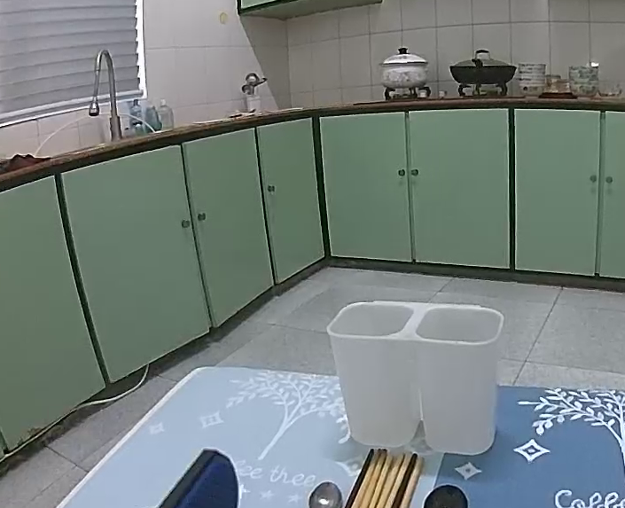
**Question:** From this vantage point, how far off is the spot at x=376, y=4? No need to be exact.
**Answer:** 278 cm

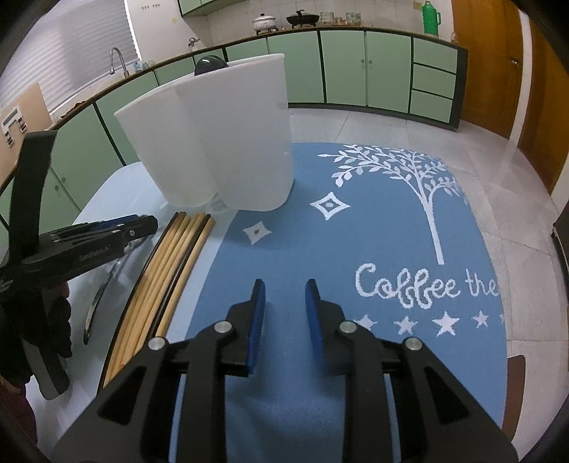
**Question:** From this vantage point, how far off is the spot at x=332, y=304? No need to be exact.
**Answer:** 9 cm

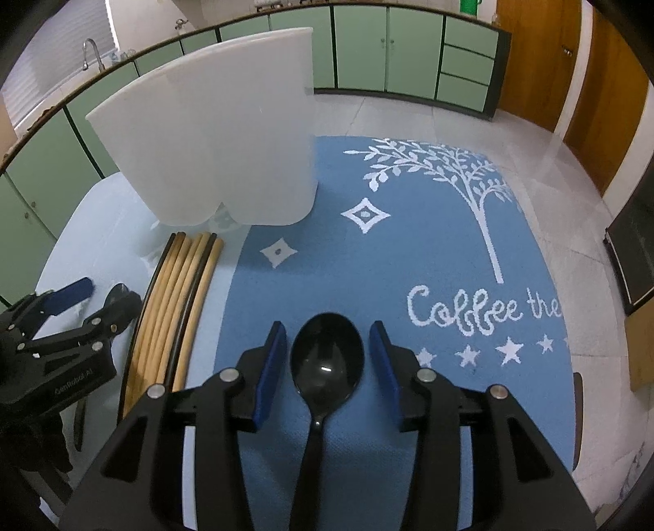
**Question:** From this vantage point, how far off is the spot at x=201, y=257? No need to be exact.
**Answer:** 15 cm

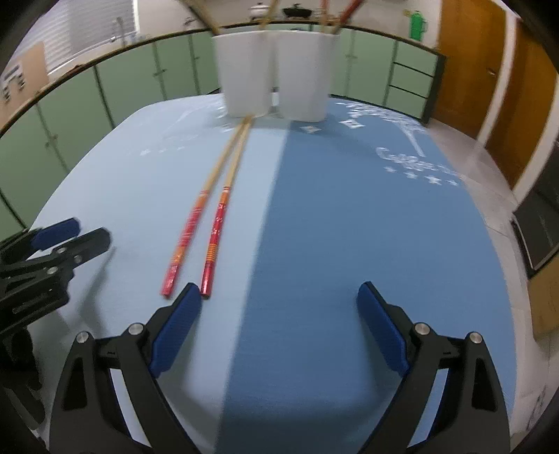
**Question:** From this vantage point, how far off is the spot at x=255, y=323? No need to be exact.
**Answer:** 11 cm

